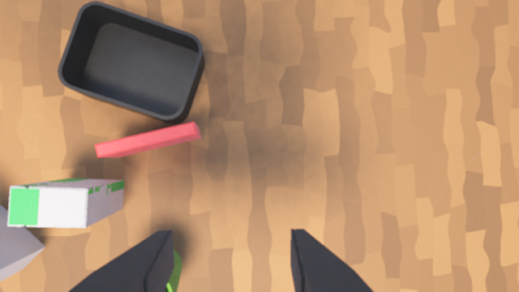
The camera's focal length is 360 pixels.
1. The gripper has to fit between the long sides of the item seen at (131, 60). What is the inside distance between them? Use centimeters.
5
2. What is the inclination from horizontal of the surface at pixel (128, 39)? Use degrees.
0
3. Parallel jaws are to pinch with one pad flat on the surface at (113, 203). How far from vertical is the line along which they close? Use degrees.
90
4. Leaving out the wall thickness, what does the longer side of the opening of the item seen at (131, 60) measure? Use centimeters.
7
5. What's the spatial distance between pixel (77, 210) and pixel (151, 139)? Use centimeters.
5
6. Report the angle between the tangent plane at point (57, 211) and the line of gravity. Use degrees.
90
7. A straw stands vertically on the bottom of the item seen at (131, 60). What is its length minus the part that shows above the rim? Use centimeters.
3
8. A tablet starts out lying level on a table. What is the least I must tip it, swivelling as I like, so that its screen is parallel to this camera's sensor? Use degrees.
6
